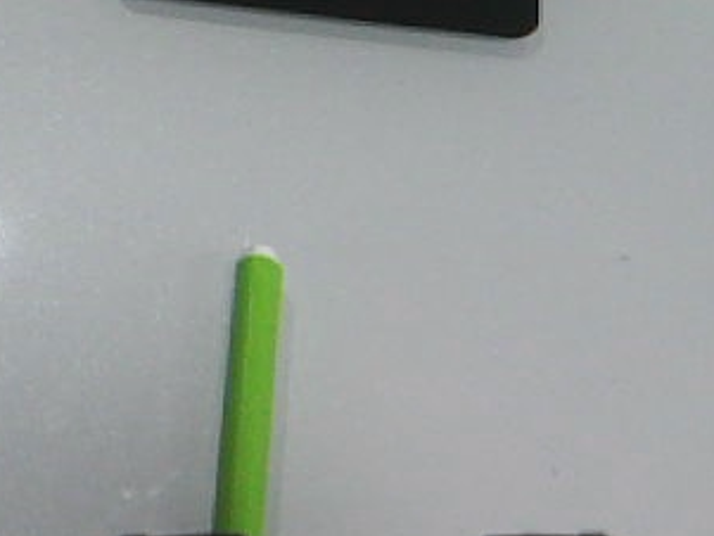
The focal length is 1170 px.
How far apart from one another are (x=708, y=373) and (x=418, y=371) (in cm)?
9.7

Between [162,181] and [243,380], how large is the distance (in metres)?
0.085

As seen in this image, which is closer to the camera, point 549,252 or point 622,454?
point 622,454

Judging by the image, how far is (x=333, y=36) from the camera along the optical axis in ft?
1.455

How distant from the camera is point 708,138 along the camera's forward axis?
1.434 feet

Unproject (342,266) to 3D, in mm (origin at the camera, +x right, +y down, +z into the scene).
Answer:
(-5, 0, 398)

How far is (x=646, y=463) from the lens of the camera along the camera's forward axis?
1.231 ft

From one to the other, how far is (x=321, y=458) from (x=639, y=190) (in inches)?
6.07

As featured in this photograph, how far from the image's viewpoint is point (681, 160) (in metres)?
0.431

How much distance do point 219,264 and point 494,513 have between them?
12.3cm

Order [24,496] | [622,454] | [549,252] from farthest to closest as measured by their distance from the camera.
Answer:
[549,252] > [622,454] > [24,496]

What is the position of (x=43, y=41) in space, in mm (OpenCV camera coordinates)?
(-115, -83, 430)

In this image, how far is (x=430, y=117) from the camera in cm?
43.0

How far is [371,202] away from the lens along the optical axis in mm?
411

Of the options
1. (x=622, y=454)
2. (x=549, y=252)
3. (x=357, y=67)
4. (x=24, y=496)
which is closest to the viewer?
(x=24, y=496)

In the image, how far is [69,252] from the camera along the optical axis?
1.283 feet

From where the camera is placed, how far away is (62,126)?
0.414m

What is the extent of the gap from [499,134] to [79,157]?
15.1 cm

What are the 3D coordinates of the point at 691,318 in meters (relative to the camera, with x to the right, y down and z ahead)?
(0.114, 0.018, 0.401)

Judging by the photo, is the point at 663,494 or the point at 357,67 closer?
the point at 663,494

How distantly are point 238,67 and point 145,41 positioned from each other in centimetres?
3.6

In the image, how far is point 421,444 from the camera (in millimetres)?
371

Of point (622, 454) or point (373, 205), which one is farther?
point (373, 205)
